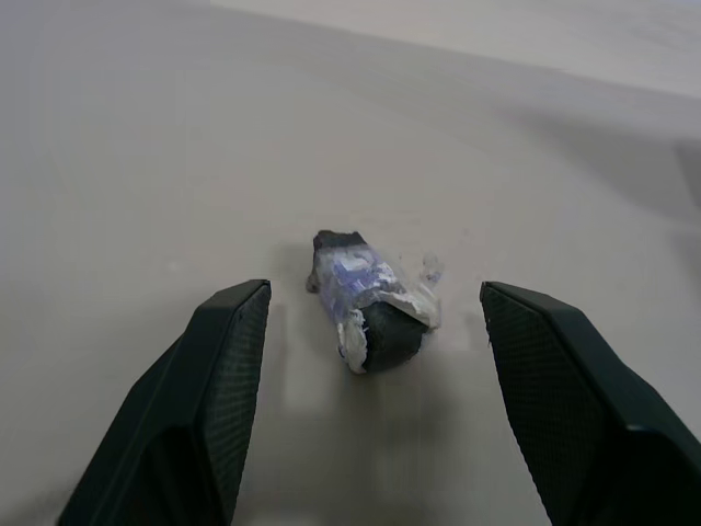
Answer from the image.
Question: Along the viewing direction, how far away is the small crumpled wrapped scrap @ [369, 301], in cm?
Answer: 10.0

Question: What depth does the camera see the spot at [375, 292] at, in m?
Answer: 0.102

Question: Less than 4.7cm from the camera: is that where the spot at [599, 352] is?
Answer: No.

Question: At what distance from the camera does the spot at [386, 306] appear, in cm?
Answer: 10.0

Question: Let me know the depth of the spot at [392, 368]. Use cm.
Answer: 10.8

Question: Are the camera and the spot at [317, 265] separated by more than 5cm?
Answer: Yes.

